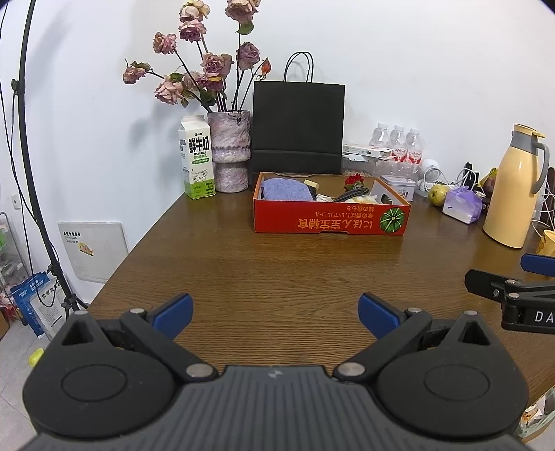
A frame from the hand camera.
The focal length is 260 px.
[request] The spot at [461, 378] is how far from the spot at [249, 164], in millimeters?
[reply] 759 mm.
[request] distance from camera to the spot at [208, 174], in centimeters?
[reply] 69.9 cm.
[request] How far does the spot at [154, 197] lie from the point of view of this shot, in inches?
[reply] 34.5 in.
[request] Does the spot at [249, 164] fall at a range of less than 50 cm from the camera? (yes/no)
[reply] No.
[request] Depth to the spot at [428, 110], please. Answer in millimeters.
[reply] 715 mm.
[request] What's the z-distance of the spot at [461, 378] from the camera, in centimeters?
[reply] 4.6 cm.
